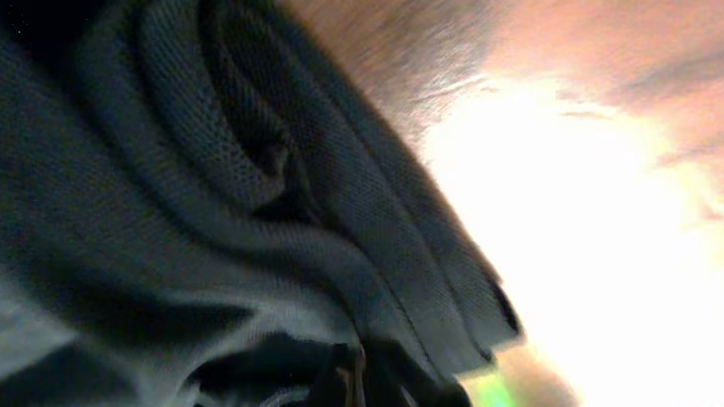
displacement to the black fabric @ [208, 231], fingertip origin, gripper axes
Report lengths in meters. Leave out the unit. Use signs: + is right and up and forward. -0.030, +0.034, +0.005
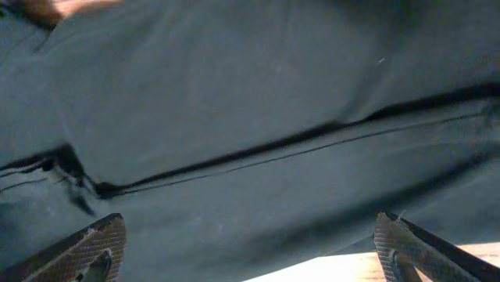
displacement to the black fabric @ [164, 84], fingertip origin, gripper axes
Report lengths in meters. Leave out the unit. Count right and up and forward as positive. -0.074, +0.023, +0.148
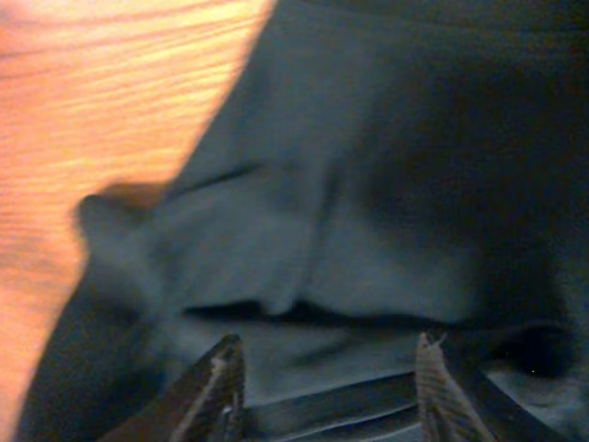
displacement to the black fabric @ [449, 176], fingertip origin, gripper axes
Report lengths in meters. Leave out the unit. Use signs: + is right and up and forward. +0.046, +0.024, +0.072
